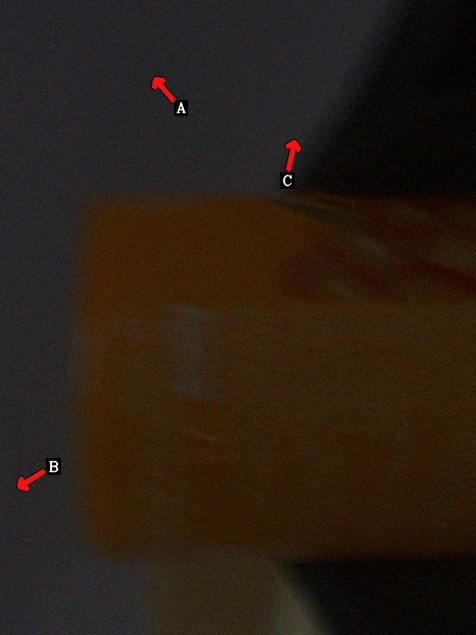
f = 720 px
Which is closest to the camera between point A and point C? Point A
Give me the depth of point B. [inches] 14.0 inches
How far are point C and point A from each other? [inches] 3.2 inches
